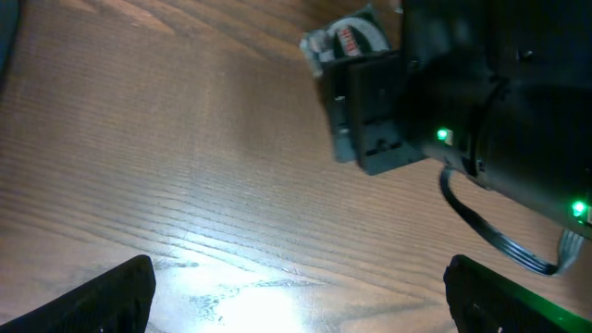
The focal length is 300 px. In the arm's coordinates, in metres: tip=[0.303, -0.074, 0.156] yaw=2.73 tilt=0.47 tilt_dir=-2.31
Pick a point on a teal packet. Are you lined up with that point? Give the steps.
Teal packet: at (352, 37)
Spot straight below the gripper: (265, 204)
Offset right in the image ≈ 0.066 m
Offset up in the image ≈ 0.136 m
Image right, in the arm's axes = (cos(yaw), sin(yaw)) = (cos(2.73), sin(2.73)) = (-0.916, 0.400)
Image up, in the arm's axes = (-sin(yaw), cos(yaw)) = (-0.400, -0.916)
Move = offset right × image right + offset up × image up = 0.066 × (-0.916, 0.400) + 0.136 × (-0.400, -0.916) = (-0.115, -0.098) m
New position = tip + move = (0.303, -0.074) + (-0.115, -0.098) = (0.188, -0.172) m
Distance to move = √((-0.115)² + (-0.098)²) = 0.151 m
Lined up (within 0.02 m)? 0.151 ≥ 0.02, so no
